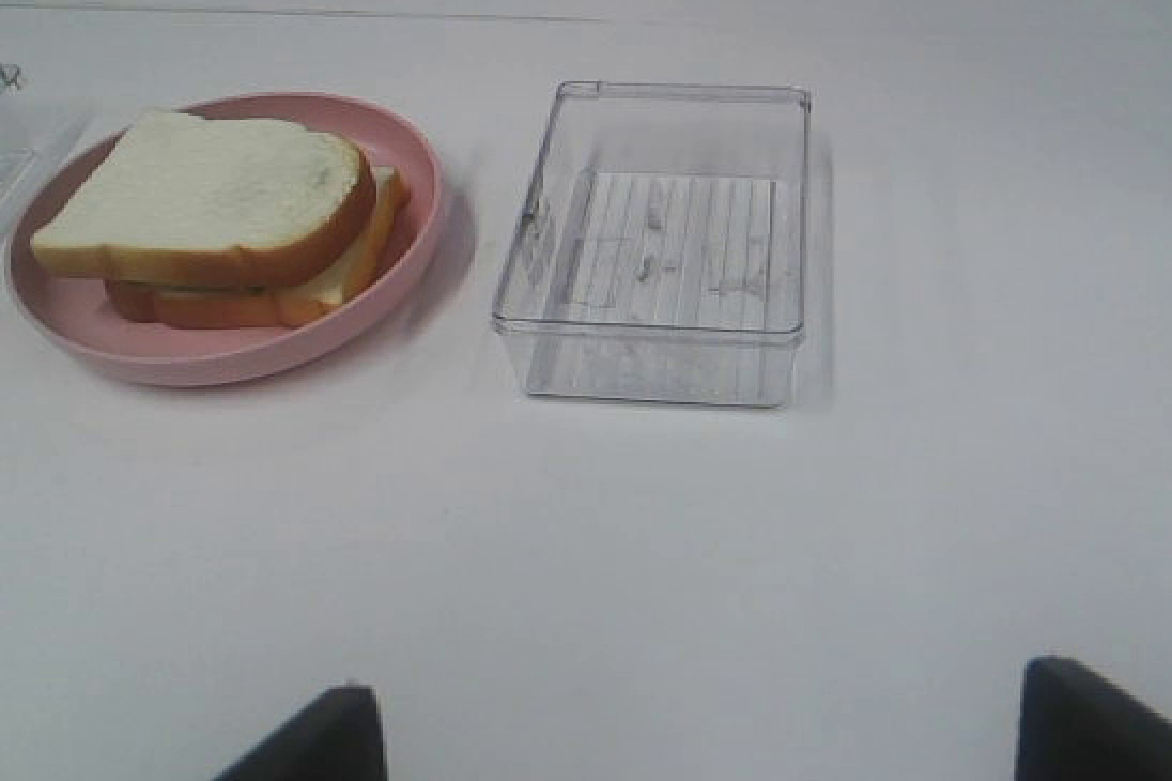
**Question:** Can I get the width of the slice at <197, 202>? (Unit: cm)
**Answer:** 13.1

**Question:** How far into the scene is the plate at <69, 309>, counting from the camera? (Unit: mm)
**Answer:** 507

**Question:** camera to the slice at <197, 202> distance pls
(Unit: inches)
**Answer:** 19.1

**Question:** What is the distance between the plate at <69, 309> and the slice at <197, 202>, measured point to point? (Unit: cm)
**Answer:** 8.6

